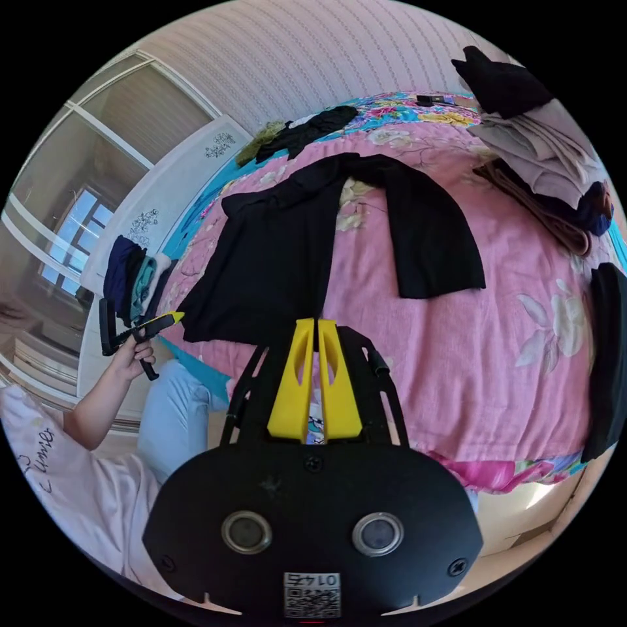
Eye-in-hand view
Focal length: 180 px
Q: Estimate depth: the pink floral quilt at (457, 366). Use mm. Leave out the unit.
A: 152
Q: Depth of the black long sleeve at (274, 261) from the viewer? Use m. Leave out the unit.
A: 0.332
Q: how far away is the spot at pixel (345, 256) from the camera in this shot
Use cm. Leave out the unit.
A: 26.6
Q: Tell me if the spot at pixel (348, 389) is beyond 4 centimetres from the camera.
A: Yes
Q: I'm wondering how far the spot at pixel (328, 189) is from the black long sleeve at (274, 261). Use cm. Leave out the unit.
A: 19.6
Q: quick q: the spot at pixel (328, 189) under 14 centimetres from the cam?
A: No
